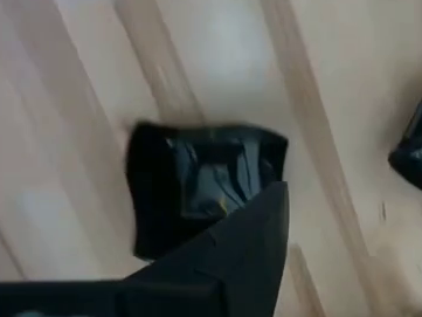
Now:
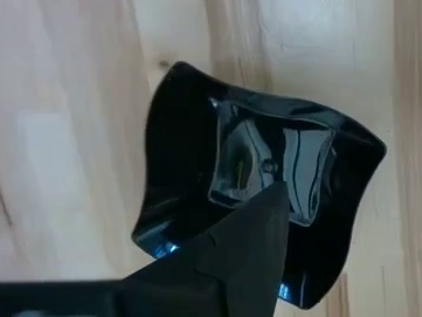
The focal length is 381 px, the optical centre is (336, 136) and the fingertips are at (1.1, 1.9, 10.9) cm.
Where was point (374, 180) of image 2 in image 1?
[288, 165]
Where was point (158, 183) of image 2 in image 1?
[145, 213]
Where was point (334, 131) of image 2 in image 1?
[259, 140]
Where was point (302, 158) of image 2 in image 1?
[246, 167]
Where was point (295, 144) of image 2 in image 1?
[239, 158]
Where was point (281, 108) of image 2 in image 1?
[217, 134]
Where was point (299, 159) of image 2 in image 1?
[245, 168]
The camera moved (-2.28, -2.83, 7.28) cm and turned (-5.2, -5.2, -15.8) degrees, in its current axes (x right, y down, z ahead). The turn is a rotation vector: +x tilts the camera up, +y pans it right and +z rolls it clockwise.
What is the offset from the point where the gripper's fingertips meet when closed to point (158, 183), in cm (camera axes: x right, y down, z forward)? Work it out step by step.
Match in image 1: (145, 213)
Lens distortion: small
With the camera's turn undone = (145, 213) rotated by (5.2, 5.2, 15.8) degrees = (179, 128)
Shift in y = 128 - 183 = -55 px
Pixels from centre = 128 - 136 = -8 px
Depth = (focal length * move down - pixels from centre * move ahead) / shift = (381 * (-2.83) - (-8) * 7.28) / (-55) = (-1078.23 - (-58.24)) / (-55) = -1019.99 / (-55) = 18.5 cm
Right of the camera = (x - centre x) * depth / focal length = (158 - 336) * 18.5 / 381 = -8.6 cm
Down from the camera = (y - centre y) * depth / focal length = (183 - 136) * 18.5 / 381 = 2.3 cm
From the fingertips = (right, down, depth) - fingertips = (-8.6, 2.3, 18.5) - (1.1, 1.9, 10.9) = (-9.7, 0.4, 7.6) cm
Between the fingers? no
